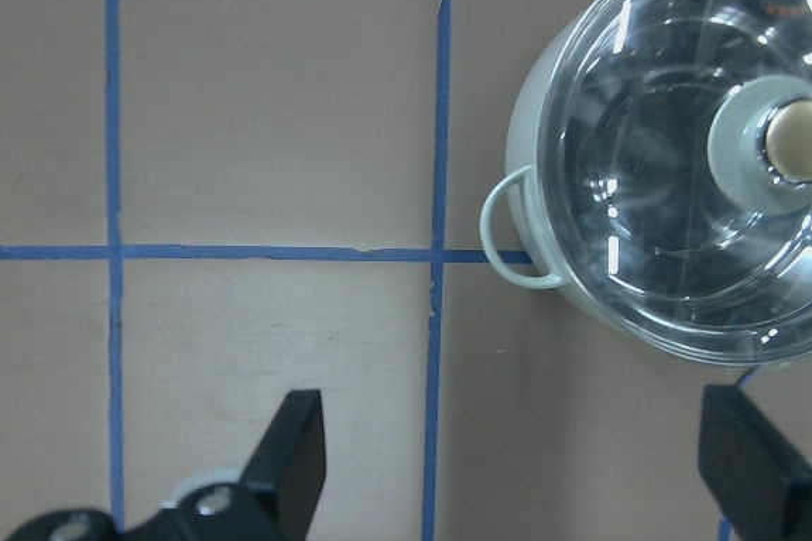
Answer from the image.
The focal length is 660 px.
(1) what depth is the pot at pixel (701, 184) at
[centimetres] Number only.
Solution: 44.1
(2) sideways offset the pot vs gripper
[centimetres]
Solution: right by 14.0
